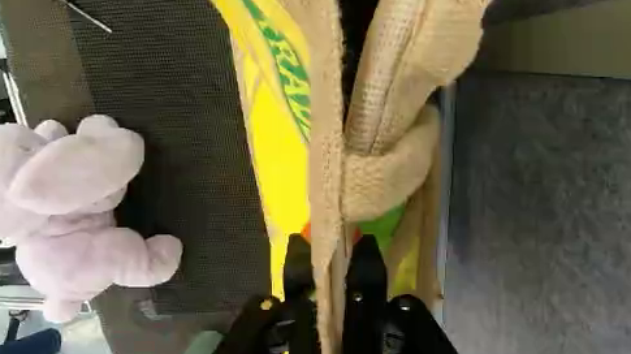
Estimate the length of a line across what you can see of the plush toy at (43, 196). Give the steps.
Actual size ≈ 23.7 cm
Opposite edges: (14, 124), (85, 300)
Size in pixels = sqrt((85 - 14)^2 + (300 - 124)^2) = 190 px
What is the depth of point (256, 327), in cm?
11.4
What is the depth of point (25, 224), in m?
0.347
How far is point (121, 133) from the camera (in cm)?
42.0
